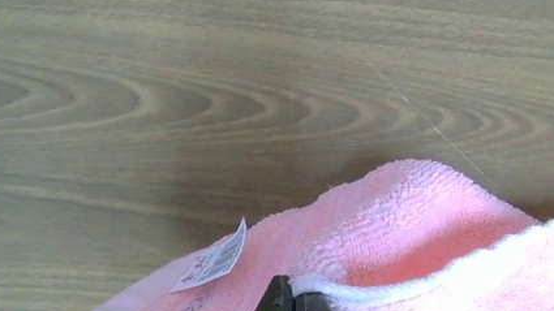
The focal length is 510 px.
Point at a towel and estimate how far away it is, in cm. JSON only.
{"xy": [459, 288], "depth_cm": 25.2}
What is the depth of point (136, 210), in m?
0.26
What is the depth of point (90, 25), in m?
0.26
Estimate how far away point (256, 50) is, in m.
0.26
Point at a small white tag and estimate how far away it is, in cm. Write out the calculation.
Location: (213, 263)
Edge pixels: (179, 291), (244, 239)
Apparent size = sqrt((244 - 179)^2 + (291 - 239)^2) = 83 px
Real size: about 3.9 cm
Depth = focal length * real size / apparent size = 510 * 3.9 / 83 = 24.0 cm
